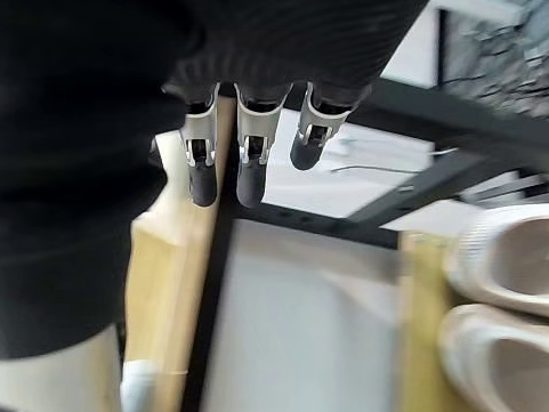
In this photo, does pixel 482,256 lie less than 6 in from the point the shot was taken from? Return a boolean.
False

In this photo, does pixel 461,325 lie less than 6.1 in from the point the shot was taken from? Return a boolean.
False

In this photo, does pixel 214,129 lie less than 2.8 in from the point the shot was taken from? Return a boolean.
False

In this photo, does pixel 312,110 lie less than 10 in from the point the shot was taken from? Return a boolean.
True

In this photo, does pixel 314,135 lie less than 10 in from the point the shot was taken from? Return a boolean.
True

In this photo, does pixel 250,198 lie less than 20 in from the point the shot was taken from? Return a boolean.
True

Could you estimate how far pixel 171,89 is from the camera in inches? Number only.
3.5

